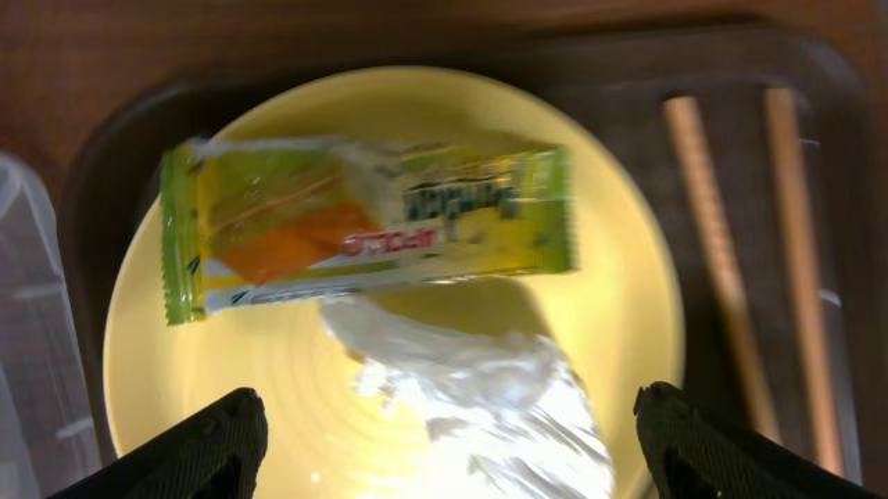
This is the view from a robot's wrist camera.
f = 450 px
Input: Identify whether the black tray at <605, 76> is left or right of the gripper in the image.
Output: Right
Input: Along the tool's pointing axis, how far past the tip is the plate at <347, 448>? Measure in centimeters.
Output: 4.2 cm
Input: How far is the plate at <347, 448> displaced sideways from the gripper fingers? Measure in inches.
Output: 1.4 in left
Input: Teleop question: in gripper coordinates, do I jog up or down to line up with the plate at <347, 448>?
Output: Down
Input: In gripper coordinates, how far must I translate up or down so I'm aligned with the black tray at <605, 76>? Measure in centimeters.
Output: 5.6 cm up
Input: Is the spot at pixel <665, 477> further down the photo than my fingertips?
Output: Yes
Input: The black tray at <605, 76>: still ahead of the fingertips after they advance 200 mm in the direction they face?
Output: No
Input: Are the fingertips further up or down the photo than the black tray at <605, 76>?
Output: Down
